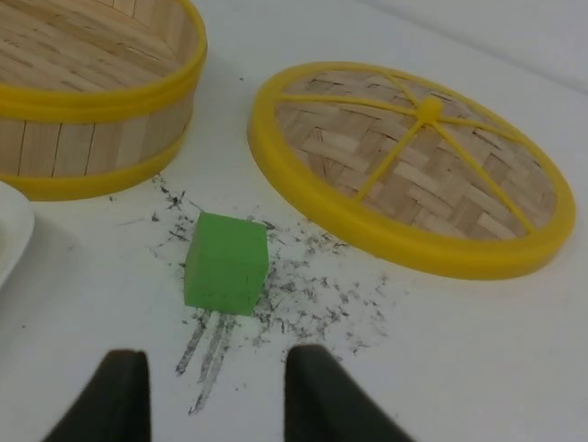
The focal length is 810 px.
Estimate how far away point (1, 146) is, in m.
0.42
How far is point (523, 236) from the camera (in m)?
0.48
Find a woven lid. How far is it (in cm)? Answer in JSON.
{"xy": [399, 163], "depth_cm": 49.9}
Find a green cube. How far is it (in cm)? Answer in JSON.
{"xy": [227, 257], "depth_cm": 38.7}
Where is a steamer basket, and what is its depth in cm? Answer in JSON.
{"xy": [17, 51], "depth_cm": 51.0}
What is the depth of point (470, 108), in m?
0.58
